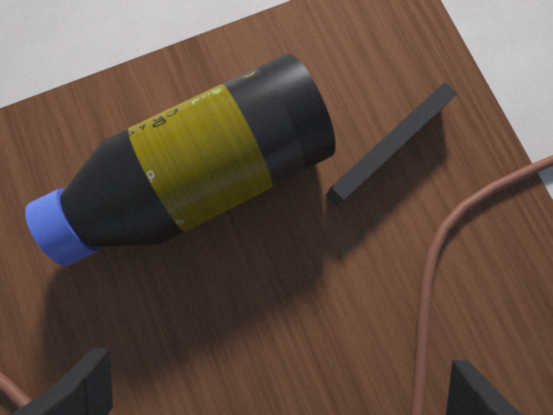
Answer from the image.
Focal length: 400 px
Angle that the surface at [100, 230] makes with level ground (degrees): 50 degrees
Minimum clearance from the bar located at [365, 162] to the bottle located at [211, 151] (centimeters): 1.0 centimeters
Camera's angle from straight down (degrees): 10 degrees
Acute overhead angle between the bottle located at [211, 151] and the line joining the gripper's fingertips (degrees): 30 degrees
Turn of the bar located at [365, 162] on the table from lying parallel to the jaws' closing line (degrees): 45 degrees
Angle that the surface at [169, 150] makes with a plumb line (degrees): 90 degrees
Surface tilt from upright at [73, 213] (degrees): 64 degrees
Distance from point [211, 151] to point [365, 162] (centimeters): 7.2 centimeters
